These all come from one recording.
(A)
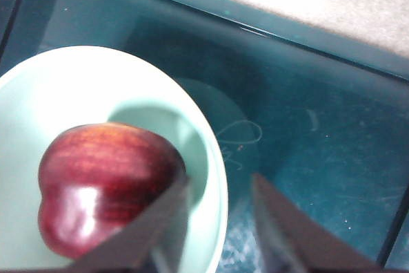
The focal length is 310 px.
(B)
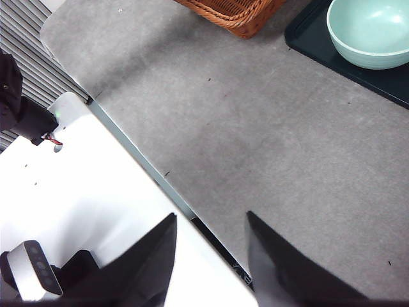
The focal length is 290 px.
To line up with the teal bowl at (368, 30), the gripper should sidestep right.
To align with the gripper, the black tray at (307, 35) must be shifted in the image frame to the left.
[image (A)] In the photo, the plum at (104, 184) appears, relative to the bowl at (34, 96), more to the right.
